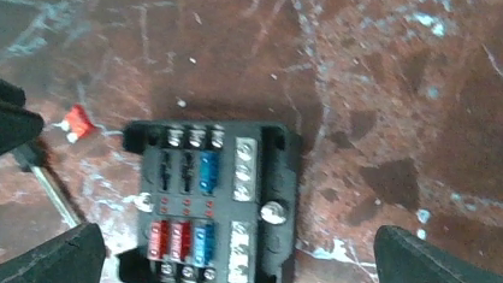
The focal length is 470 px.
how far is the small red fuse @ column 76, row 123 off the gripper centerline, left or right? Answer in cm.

For the small red fuse @ column 76, row 123: 9.6 centimeters left.

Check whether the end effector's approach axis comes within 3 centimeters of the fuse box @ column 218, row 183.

No.

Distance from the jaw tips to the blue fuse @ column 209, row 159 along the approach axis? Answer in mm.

70 millimeters from the fingertips.

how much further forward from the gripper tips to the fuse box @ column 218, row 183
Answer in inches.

2.5 inches along the approach axis.

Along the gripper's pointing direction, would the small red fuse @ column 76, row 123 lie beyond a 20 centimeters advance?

No.

